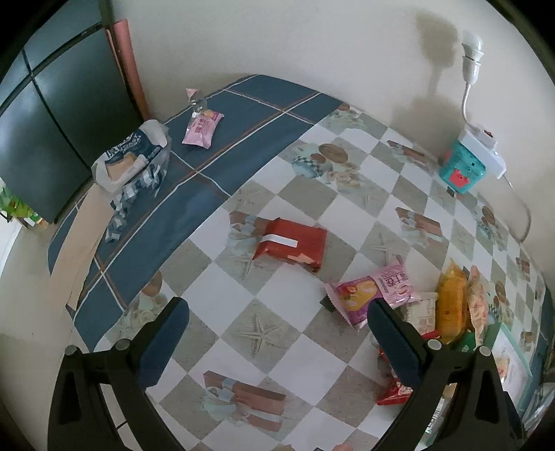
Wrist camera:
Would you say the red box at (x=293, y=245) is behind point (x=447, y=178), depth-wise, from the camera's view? No.
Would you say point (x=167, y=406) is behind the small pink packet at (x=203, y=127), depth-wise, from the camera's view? No.
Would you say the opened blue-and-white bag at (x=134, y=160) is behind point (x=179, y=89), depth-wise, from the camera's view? No.
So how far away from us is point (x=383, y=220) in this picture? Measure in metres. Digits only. 0.280
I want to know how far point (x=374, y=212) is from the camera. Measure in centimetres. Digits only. 28.5
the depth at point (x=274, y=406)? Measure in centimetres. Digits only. 17.9
